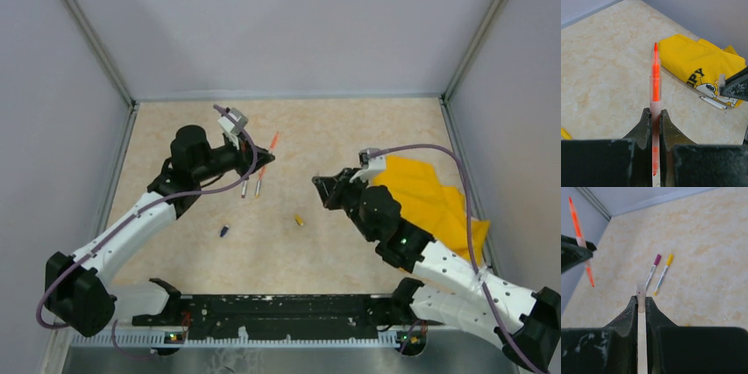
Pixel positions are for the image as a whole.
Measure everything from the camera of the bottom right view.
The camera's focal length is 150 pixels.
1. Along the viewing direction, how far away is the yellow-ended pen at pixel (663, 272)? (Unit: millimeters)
I'd say 467 mm.
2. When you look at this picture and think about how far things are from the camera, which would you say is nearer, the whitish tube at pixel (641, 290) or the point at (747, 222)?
The whitish tube at pixel (641, 290), by the look of it.
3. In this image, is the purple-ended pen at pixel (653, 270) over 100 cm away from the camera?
no
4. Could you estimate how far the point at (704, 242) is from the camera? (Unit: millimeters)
About 452 mm.
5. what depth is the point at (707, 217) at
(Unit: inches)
19.3 in or so.
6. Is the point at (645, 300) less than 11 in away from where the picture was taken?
yes
